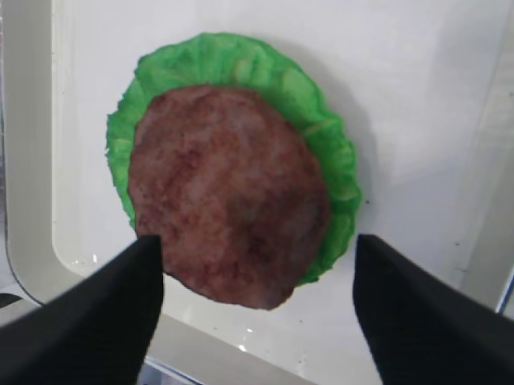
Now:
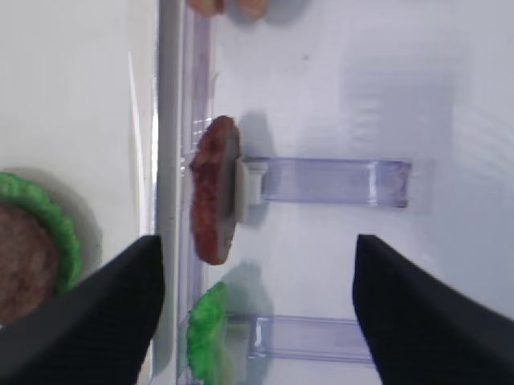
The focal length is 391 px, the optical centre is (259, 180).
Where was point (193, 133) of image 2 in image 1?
out of view
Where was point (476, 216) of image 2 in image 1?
out of view
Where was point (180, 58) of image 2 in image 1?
out of view
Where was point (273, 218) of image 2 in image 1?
out of view
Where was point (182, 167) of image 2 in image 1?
out of view
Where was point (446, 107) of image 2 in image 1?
out of view
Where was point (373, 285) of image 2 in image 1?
on the gripper
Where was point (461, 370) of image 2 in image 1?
on the gripper
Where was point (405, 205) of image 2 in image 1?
out of view
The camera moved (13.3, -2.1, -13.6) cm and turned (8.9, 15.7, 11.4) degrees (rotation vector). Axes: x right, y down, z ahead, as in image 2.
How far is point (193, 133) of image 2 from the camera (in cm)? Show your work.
In image 1: out of view, so can't triangulate
Depth by eye ≈ 29.5 cm
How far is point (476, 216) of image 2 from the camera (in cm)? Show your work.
In image 1: out of view, so can't triangulate
Depth by eye ≈ 28.7 cm
